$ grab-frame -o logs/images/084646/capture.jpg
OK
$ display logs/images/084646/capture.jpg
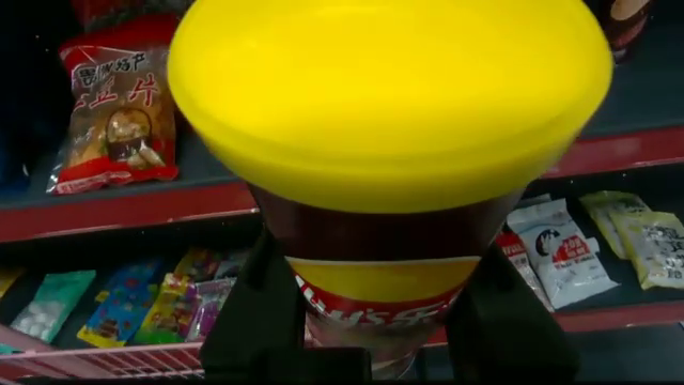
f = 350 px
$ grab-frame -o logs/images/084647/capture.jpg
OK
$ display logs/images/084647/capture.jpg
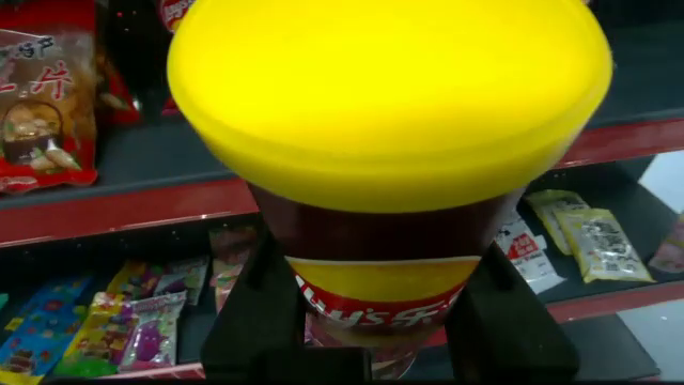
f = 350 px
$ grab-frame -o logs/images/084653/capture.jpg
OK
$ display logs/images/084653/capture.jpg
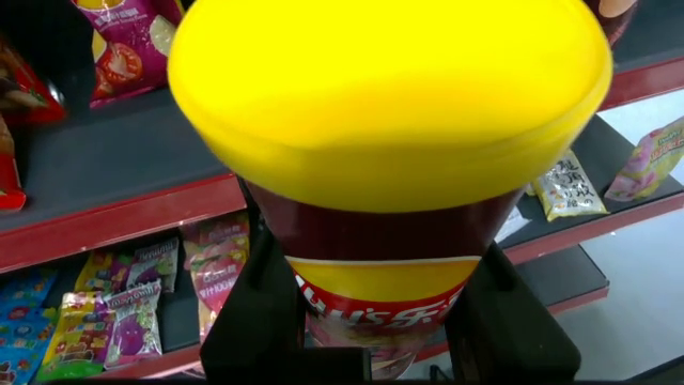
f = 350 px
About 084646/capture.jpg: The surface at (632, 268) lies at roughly 71.2 cm from the camera.
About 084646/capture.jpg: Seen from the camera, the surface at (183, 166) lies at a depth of 47.2 cm.
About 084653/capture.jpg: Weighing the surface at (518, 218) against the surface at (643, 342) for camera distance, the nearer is the surface at (518, 218).
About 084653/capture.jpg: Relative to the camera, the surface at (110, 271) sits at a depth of 75.6 cm.
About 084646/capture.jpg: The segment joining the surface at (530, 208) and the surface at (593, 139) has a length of 43.9 cm.
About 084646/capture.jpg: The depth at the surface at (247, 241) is 91.7 cm.
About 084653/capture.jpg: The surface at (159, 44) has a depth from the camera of 40.5 cm.
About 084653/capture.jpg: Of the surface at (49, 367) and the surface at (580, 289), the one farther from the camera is the surface at (580, 289).
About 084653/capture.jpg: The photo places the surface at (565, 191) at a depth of 77.1 cm.
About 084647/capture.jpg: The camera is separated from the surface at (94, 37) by 45.8 cm.
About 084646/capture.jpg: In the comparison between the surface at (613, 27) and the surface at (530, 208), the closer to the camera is the surface at (613, 27).
